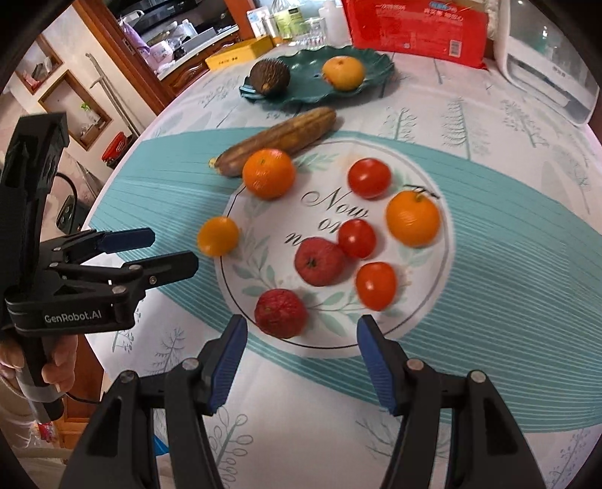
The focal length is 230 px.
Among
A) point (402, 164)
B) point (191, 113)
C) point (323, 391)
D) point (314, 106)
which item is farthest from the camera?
point (191, 113)

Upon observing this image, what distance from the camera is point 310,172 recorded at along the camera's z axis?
0.674 feet

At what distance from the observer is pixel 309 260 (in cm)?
14.5

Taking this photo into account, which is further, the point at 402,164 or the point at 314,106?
the point at 314,106

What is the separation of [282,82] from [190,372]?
33.9 cm

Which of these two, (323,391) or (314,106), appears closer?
(323,391)

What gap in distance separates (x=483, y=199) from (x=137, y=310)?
0.362 m

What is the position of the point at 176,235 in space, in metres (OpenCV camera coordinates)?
(-0.136, -0.025, 0.222)

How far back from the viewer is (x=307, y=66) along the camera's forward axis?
30.5 cm

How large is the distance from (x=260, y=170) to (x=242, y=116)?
0.182 metres

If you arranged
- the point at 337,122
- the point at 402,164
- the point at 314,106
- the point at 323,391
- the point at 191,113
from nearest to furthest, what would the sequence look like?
the point at 323,391 < the point at 402,164 < the point at 337,122 < the point at 314,106 < the point at 191,113

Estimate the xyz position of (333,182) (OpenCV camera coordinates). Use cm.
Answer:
(2.8, -6.8, 19.5)

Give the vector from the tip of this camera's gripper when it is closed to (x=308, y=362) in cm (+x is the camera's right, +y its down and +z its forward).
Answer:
(0.3, 3.4, 1.6)

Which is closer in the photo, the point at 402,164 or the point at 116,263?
the point at 402,164

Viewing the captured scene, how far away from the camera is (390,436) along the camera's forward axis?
11.0 centimetres

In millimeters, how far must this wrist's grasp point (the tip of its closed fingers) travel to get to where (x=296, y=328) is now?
15

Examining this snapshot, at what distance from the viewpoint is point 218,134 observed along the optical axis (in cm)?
28.1

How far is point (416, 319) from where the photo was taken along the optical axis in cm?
13.7

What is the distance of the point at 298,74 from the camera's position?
29.5 cm

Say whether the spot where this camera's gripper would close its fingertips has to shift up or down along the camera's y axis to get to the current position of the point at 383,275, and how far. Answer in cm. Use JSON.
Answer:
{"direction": "up", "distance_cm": 2.6}

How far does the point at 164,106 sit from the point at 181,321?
1.358 meters

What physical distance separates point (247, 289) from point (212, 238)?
50mm

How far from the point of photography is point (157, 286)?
4.51 inches

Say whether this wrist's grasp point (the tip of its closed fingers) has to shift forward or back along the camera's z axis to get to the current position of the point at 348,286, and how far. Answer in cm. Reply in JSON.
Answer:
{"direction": "forward", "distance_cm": 2.9}

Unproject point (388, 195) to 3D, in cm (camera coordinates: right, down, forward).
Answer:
(7.2, -5.3, 17.7)

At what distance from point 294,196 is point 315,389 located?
156mm

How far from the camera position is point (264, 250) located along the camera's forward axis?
0.186m
